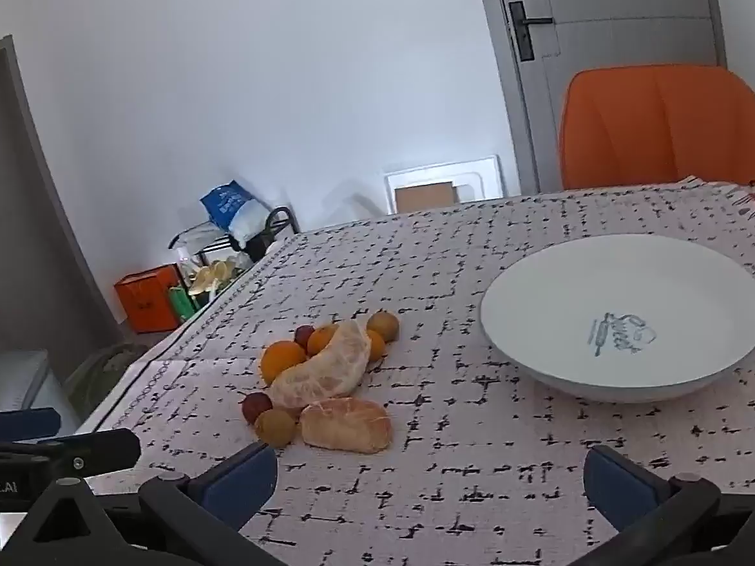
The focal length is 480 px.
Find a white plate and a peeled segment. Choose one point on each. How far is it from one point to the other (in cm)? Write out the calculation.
White plate: pixel (605, 318), depth ~ 34.9 cm
Peeled segment: pixel (334, 373), depth ~ 34.1 cm
Offset in the image plane ~ 20.7 cm
Depth offset = 34.9 - 34.1 = 0.8 cm
Distance = sqrt(offset in the image plane**2 + depth offset**2) = sqrt(20.7**2 + 0.8**2) = 20.7 cm
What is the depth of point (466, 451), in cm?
27.5
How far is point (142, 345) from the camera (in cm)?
232.6
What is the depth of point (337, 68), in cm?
168.0
